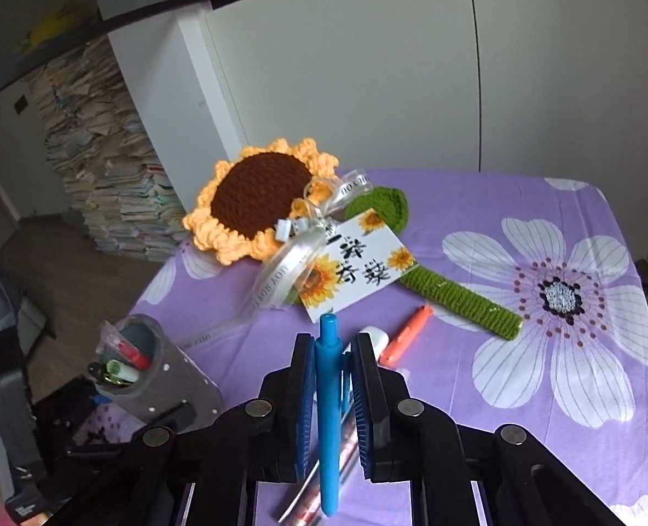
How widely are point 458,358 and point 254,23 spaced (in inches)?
26.23

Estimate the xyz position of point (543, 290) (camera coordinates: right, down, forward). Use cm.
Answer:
(20.9, 2.7, 27.3)

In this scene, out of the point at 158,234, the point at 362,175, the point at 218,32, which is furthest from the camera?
the point at 158,234

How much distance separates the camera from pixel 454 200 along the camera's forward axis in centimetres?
39.3

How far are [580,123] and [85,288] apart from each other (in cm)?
189.7

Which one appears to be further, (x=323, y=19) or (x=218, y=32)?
(x=218, y=32)

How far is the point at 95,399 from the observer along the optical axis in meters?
0.218

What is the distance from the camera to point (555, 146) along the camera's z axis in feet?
1.719

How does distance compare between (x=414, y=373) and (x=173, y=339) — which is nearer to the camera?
(x=414, y=373)

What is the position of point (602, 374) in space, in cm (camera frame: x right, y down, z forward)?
(23.1, 9.5, 19.8)

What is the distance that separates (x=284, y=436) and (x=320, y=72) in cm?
65.6

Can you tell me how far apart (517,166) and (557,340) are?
48.4cm

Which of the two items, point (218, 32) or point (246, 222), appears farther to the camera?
point (218, 32)

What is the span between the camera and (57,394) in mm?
202

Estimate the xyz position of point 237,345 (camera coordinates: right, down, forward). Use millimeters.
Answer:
(-83, 80, 313)

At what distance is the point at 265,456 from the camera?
0.067 m

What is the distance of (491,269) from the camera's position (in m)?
0.305

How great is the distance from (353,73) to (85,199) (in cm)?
134.3

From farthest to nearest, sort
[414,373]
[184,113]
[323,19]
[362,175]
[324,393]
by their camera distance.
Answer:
1. [184,113]
2. [323,19]
3. [362,175]
4. [414,373]
5. [324,393]

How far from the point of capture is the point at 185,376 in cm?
22.2

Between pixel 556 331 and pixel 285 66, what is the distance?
2.097ft

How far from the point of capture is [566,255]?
0.291m

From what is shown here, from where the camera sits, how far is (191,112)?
657 millimetres
